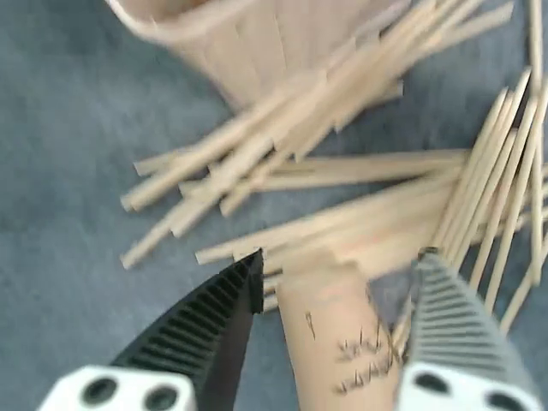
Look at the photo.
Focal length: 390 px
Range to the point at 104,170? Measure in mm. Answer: 288 millimetres
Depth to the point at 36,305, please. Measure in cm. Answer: 29.9 centimetres
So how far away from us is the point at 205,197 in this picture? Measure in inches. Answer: 10.7 inches
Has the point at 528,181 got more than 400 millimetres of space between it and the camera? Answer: No
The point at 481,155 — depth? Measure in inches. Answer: 10.0 inches
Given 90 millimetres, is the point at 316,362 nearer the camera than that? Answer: No
